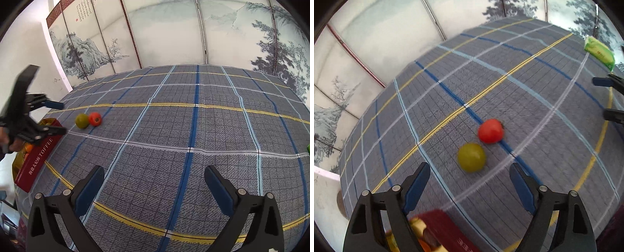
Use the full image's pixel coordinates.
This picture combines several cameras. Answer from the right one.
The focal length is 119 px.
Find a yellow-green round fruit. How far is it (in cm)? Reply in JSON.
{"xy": [471, 157], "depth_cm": 13.2}
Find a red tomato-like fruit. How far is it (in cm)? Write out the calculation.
Pixel: (491, 130)
Opposite edges: (477, 133), (503, 129)
Size in pixels = √((503 − 477)² + (133 − 129)²) = 26 px
Actual size ≈ 3.4 cm
Depth = focal length × actual size / size in pixels = 119 × 3.4 / 26 = 15.6 cm
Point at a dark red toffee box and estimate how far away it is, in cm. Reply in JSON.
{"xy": [448, 231], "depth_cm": 10.6}
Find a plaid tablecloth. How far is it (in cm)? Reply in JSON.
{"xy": [508, 93], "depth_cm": 18.9}
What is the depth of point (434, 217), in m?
0.113
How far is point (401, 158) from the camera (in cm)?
19.5
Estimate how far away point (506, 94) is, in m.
0.189
